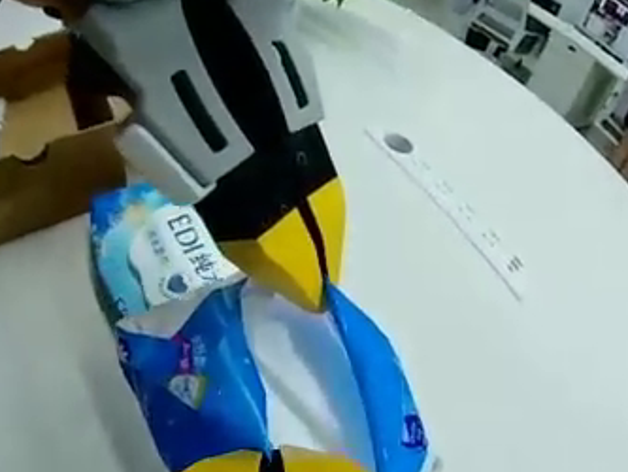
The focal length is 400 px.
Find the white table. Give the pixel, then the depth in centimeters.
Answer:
[555,376], 32.2 centimeters

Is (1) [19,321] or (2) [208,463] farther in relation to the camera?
(1) [19,321]

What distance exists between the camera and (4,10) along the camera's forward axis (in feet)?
2.37

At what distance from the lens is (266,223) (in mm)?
124

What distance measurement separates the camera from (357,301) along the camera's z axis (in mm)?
330

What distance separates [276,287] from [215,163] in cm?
5.1

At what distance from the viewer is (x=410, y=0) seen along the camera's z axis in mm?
4241

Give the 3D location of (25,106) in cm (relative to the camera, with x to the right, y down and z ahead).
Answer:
(-38.9, -19.2, 42.2)

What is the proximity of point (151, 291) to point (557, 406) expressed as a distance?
36.9 centimetres

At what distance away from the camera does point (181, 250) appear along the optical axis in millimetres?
281

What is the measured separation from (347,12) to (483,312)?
32.65 inches

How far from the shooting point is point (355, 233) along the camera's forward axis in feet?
1.25

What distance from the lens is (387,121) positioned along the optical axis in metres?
0.54

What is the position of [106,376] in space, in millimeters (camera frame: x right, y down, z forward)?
(-146, 98, 241)

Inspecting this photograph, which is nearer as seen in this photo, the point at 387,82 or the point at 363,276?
the point at 363,276

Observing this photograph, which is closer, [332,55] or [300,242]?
[300,242]

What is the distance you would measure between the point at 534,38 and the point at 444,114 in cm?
286.2

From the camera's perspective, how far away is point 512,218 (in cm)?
46.2

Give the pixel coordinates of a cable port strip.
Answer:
(447, 206)

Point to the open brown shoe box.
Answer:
[34,148]
